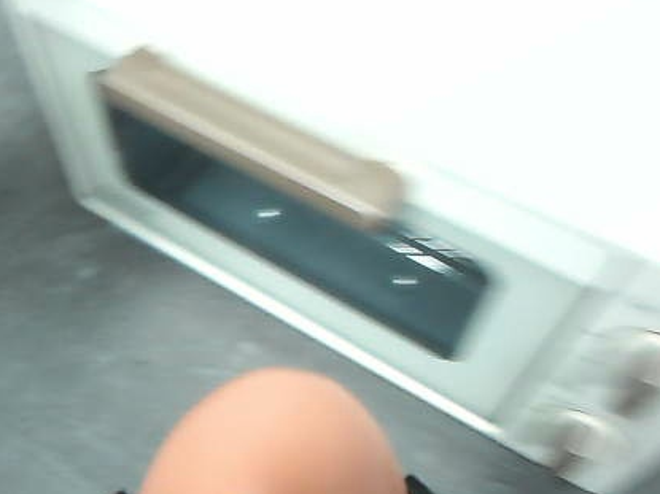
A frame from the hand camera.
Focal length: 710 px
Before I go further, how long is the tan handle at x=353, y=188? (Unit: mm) 137
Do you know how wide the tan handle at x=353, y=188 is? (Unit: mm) 24
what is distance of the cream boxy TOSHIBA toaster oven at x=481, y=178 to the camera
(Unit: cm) 25.8
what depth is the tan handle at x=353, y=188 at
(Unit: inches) 10.8
